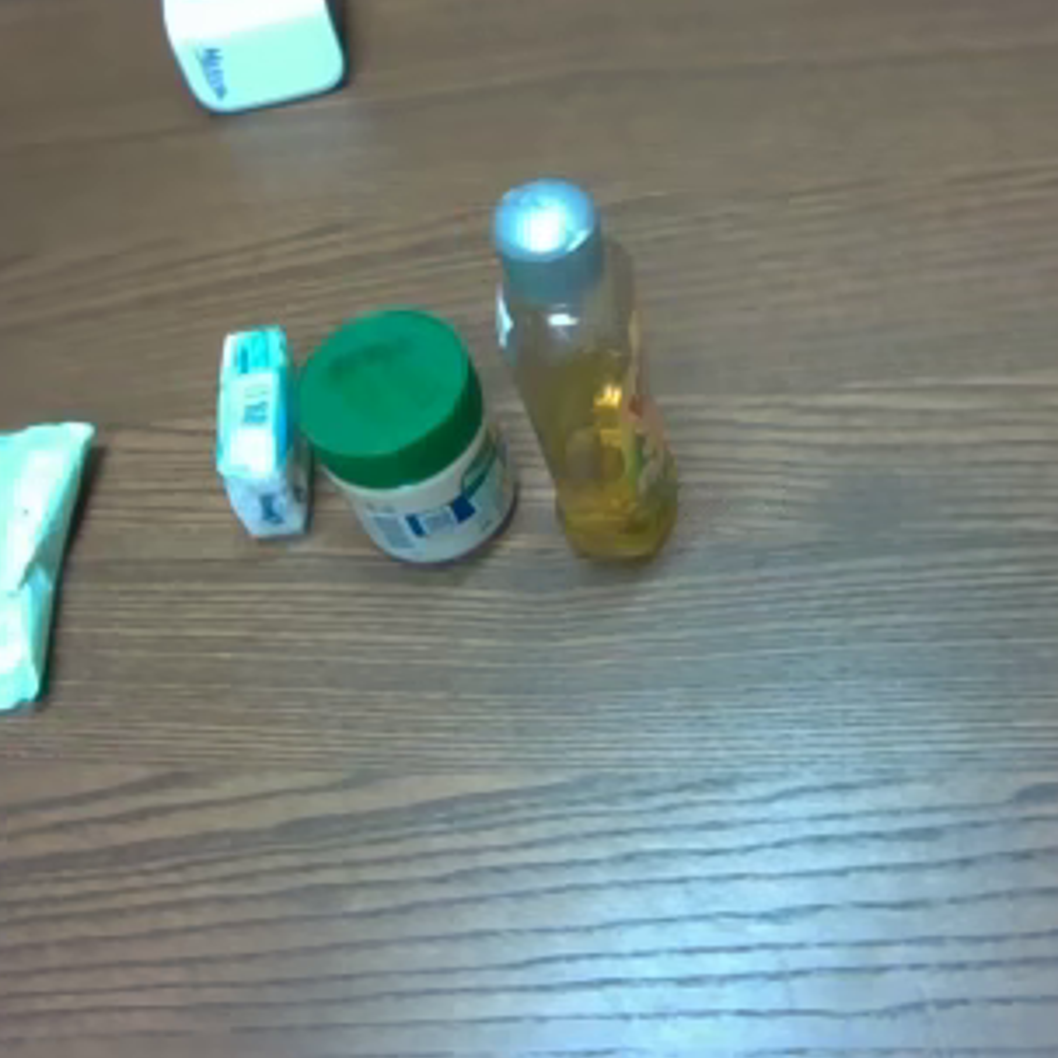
Figure out whether the silver cap or the green-lidded jar at (392, 403) is nearer the camera.

The silver cap.

Which is nearer to us in this shot, the yellow bottle or the white scanner?

The yellow bottle.

check: width of the yellow bottle < 0.86 inches? True or false?

False.

narrower than 1.2 inches, the green-lidded jar at (392, 403)? True or false?

False.

